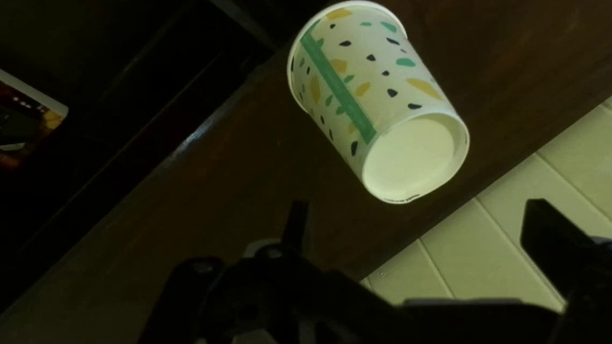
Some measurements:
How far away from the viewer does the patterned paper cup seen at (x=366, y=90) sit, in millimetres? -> 199 mm or so.
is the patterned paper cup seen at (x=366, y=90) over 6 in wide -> no
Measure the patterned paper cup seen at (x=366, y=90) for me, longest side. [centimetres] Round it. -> It measures roughly 13 cm.
